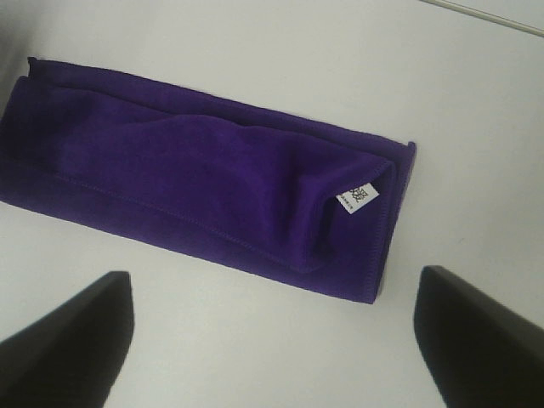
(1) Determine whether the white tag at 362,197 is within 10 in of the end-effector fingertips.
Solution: yes
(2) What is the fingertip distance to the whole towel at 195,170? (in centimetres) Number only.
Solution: 21.3
